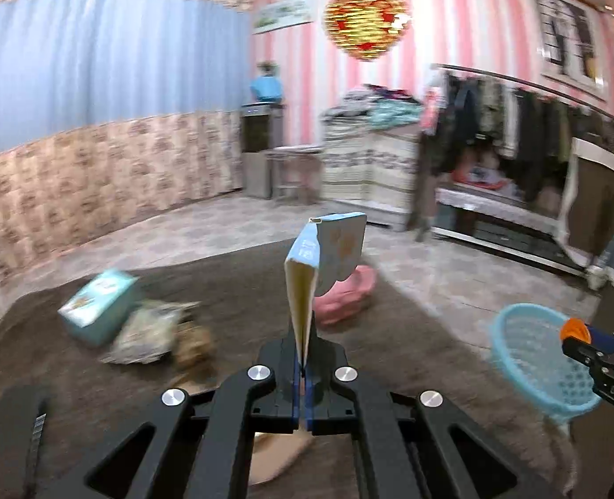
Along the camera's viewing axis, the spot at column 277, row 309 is 371 millimetres out.
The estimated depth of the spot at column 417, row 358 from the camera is 286 millimetres.
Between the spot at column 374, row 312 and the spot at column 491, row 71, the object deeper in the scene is the spot at column 491, row 71.
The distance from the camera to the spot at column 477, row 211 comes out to 1724 millimetres.
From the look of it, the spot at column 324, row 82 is 2353 millimetres from the camera.
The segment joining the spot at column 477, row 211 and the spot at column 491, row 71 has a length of 1258 millimetres.
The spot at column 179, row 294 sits 379 millimetres from the camera.
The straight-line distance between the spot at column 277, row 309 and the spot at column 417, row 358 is 197 millimetres.
